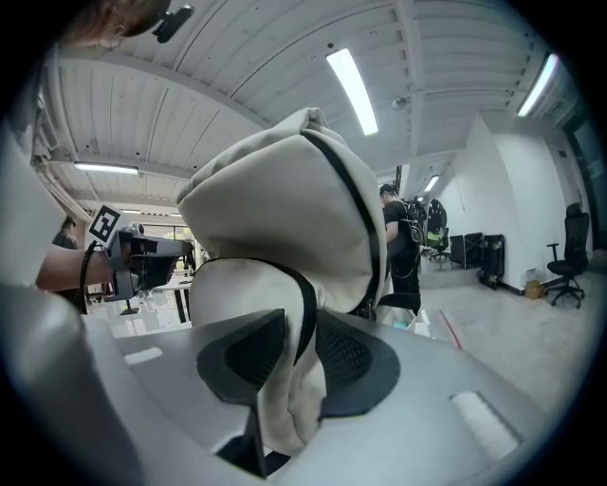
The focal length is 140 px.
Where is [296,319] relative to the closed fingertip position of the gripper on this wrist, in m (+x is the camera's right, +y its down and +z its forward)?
(0.002, 0.014, 0.006)

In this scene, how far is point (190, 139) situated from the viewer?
5.234 feet

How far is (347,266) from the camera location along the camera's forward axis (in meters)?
0.114

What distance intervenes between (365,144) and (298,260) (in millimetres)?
3095

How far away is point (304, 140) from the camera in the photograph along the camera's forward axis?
8.1cm

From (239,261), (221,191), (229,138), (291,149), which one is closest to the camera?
(291,149)

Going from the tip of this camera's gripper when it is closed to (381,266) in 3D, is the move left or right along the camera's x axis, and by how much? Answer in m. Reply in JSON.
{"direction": "right", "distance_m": 0.073}

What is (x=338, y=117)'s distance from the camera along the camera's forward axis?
1675mm

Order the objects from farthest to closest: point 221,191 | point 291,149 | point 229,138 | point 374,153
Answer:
point 374,153 > point 229,138 > point 221,191 > point 291,149

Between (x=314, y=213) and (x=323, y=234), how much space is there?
18 millimetres

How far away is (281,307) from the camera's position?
11.2cm

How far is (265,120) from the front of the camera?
1.631 meters

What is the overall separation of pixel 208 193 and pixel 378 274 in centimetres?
17.1

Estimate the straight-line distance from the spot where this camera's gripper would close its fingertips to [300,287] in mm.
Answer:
17

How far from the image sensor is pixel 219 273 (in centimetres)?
15.2

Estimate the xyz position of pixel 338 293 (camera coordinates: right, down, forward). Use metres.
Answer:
(0.032, 0.047, 0.119)

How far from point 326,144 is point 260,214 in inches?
2.83

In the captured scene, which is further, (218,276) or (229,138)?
(229,138)

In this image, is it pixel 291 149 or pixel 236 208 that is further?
pixel 236 208

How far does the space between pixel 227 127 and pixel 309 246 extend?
2.448 m

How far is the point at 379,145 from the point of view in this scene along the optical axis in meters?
2.276

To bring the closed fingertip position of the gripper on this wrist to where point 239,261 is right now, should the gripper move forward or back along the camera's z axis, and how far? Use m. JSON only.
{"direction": "forward", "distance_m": 0.038}

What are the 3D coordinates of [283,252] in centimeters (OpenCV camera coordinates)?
(-1.7, 1.1, 12.8)

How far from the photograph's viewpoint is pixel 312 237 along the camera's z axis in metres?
0.111

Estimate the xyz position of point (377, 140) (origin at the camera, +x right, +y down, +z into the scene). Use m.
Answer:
(1.396, -1.857, 2.125)

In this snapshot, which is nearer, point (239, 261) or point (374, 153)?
point (239, 261)

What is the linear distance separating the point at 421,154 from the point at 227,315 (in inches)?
145.50
